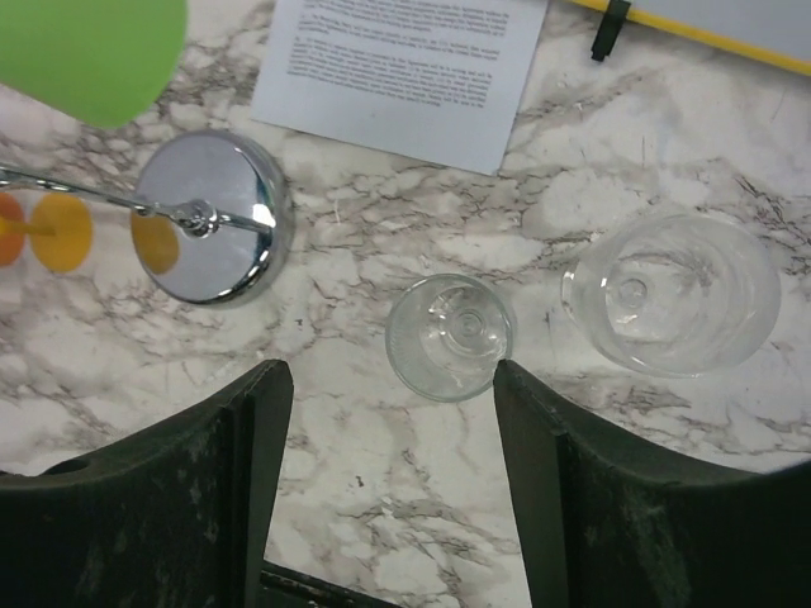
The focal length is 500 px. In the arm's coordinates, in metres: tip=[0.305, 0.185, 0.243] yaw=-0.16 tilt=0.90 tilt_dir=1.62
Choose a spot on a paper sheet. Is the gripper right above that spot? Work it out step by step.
Paper sheet: at (418, 79)
Going straight down, the gripper lands at: (458, 344)
Error right in the image ≈ -0.041 m
Error up in the image ≈ 0.190 m
Image right, in the arm's axes = (cos(yaw), sin(yaw)) = (cos(-0.16), sin(-0.16)) = (0.987, -0.159)
Image up, in the arm's axes = (-sin(yaw), cos(yaw)) = (0.159, 0.987)
Move = error right · image right + error up · image up = -0.041 · (0.987, -0.159) + 0.190 · (0.159, 0.987) = (-0.010, 0.194) m
Target = tip + move = (0.305, 0.185) + (-0.010, 0.194) = (0.295, 0.379) m
Length of the move = √((-0.010)² + 0.194²) = 0.194 m
Lined up (within 0.02 m)? 0.194 ≥ 0.02, so no
